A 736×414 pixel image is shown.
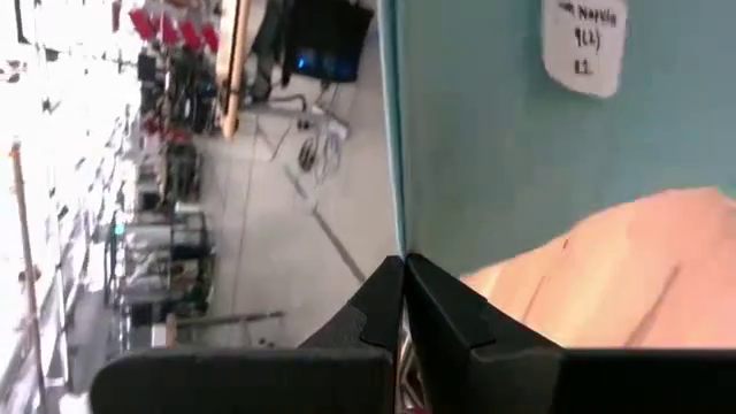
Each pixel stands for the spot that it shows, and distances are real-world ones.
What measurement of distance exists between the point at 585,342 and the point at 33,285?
4.098 meters

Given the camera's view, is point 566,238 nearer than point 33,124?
Yes

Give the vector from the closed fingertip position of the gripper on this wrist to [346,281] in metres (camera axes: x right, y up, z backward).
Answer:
(-0.169, -0.434, -2.302)

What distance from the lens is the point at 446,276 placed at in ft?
0.293

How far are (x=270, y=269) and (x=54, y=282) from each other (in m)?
1.815

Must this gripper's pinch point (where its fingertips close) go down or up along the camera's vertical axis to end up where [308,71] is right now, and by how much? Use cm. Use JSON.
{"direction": "up", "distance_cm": 89.2}

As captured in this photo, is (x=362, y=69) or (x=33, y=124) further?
(x=33, y=124)

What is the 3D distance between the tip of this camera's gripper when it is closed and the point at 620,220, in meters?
0.261

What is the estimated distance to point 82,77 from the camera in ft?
9.864

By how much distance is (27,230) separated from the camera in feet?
10.021

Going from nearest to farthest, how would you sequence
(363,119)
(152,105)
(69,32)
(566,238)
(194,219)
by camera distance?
(566,238)
(363,119)
(69,32)
(152,105)
(194,219)

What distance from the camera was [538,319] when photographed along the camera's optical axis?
1.145 ft

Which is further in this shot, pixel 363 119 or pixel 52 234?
pixel 52 234

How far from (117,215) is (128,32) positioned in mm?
1638

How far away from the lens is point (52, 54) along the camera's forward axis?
9.388ft

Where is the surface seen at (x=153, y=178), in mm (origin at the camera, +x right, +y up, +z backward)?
(-2107, 312, -3579)

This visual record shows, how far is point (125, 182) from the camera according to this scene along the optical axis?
3.487 metres

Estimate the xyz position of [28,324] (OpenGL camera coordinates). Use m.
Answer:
(-2.831, -0.939, -3.043)

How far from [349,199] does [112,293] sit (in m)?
2.651

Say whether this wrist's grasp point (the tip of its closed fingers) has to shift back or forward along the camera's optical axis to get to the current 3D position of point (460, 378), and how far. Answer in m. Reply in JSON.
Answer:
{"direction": "back", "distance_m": 0.048}

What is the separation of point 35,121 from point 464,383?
4.073 m

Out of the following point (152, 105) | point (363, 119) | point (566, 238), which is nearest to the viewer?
point (566, 238)

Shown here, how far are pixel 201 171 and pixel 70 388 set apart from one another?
7.337 ft

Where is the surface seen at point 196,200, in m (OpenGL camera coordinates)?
(-1.876, 0.111, -3.973)

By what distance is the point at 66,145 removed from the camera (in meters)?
3.154

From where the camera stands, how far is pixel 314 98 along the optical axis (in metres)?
2.990

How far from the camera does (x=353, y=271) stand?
2.338 meters
